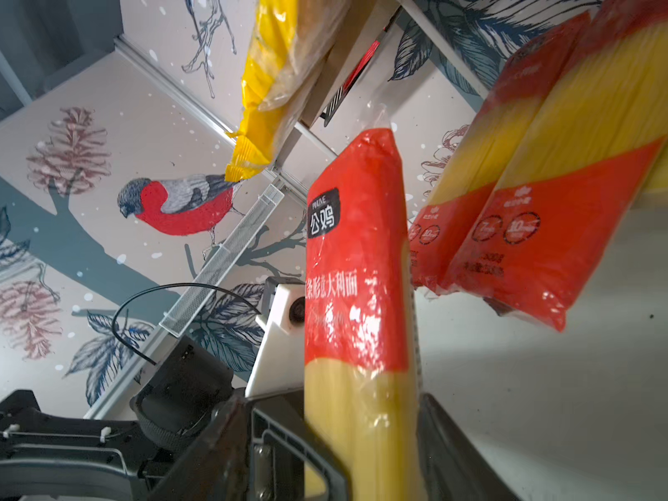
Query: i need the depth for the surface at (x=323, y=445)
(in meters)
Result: 0.149 meters
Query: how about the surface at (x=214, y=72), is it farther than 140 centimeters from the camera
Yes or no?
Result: no
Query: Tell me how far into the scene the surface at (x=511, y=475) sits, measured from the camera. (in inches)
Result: 10.3 inches
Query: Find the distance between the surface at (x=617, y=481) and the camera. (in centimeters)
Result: 20.9 centimeters
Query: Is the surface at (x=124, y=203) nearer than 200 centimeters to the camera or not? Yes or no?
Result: yes
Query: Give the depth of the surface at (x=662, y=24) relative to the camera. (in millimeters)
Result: 166 millimeters
